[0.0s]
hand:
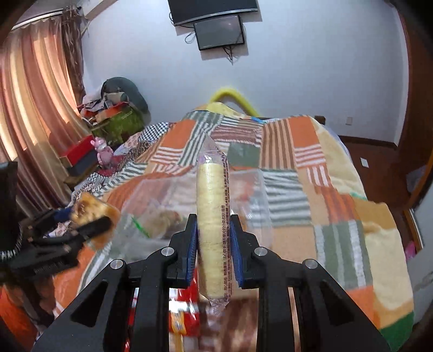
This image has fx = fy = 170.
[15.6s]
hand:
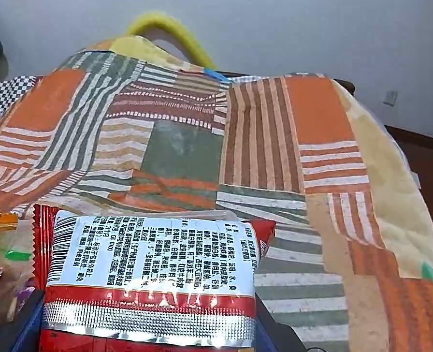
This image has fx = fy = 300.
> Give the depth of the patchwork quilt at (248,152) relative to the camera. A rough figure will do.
Estimated at 460 mm.
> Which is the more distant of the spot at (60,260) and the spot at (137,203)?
Probably the spot at (137,203).
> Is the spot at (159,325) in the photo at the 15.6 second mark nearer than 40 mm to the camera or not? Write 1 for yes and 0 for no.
0
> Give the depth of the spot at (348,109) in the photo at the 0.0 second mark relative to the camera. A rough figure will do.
The camera is 1139 mm from the spot at (348,109) in the photo at the 0.0 second mark.
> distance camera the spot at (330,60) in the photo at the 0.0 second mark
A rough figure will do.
Its depth is about 900 mm.
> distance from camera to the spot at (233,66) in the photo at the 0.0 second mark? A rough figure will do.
Close to 1215 mm.
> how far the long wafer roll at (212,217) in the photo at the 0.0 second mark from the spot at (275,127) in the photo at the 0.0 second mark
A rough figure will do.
That's roughly 637 mm.
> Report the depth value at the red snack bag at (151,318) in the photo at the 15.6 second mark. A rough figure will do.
It's about 81 mm away.
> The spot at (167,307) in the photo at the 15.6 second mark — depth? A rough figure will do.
Somewhere near 84 mm.
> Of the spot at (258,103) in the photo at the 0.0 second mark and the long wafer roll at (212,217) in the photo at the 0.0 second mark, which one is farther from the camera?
The more distant is the spot at (258,103) in the photo at the 0.0 second mark.
